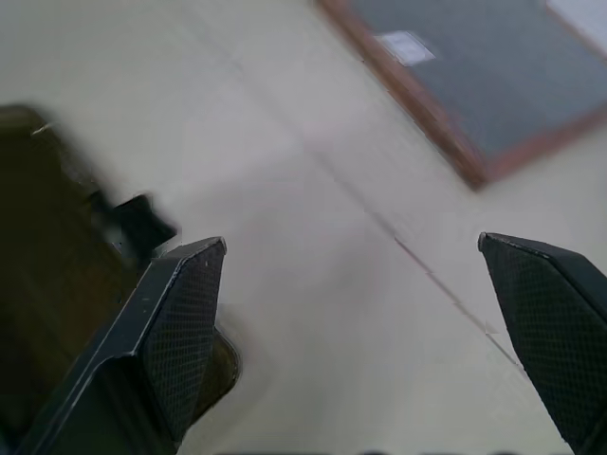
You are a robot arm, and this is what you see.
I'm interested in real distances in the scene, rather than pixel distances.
The point at (187, 277) is how far from the point at (319, 154)? A rough figure will do.
=> 21 centimeters.
whats closer to the camera the point at (585, 318) or the point at (319, 154)
=> The point at (585, 318).
Distance of the point at (416, 124) from the lens? A rough figure will do.
=> 31 centimeters.
Checking: how far is the point at (546, 401) from my camera right now? A rough figure will do.
=> 7 centimeters.
Given the point at (394, 120) and the point at (187, 277), return the one closer to the camera.
=> The point at (187, 277).
